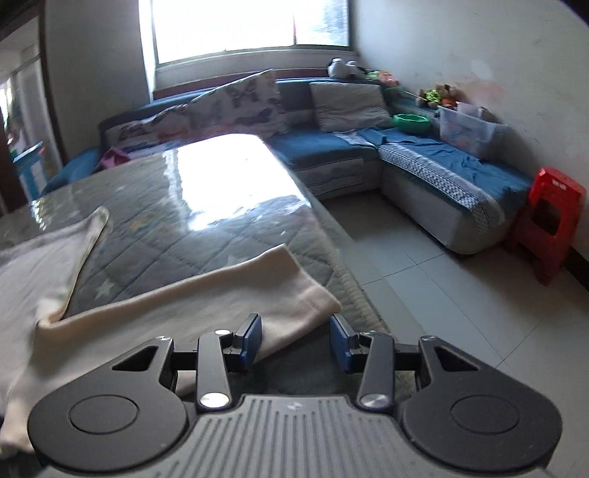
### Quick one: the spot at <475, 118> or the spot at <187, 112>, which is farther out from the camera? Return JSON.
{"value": "spot at <187, 112>"}

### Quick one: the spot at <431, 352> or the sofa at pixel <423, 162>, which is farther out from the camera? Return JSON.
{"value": "sofa at pixel <423, 162>"}

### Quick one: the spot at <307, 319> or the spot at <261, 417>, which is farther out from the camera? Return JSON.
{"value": "spot at <307, 319>"}

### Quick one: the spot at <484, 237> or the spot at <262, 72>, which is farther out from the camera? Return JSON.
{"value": "spot at <262, 72>"}

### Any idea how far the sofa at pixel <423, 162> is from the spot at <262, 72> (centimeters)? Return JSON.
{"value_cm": 121.6}

